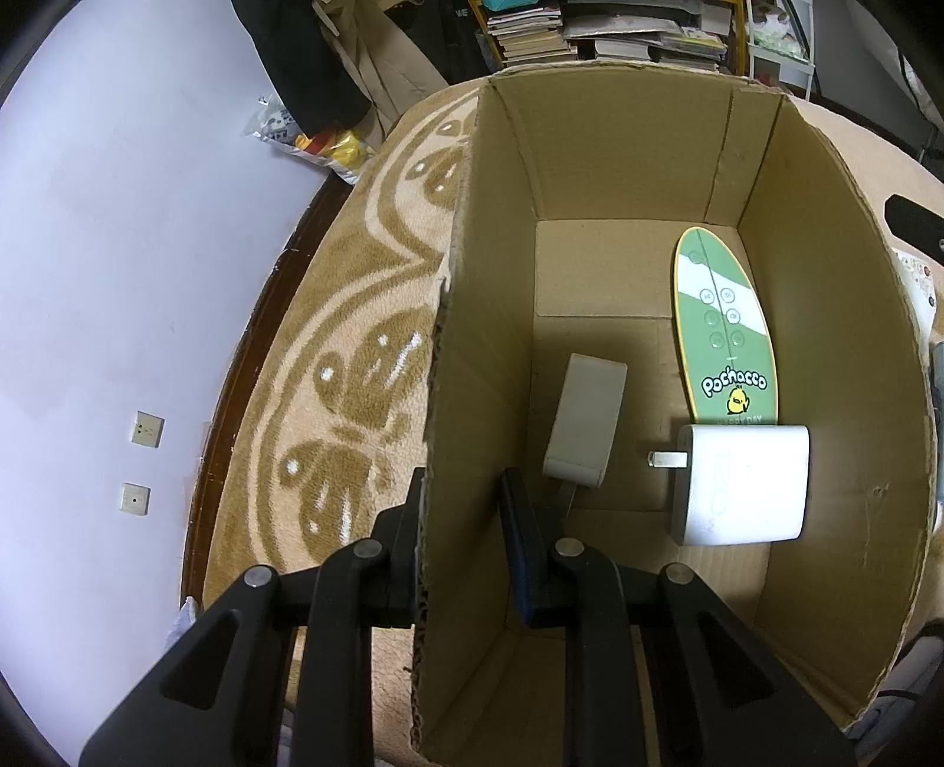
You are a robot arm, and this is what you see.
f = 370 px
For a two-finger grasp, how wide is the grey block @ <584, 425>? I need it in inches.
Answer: ~0.9 inches
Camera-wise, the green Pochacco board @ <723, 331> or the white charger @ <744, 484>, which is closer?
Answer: The white charger
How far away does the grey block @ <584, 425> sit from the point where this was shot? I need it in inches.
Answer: ~5.1 inches
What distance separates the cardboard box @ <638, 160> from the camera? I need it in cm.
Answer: ~14.4 centimeters
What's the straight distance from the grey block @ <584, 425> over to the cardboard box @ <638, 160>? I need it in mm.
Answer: ~137 millimeters
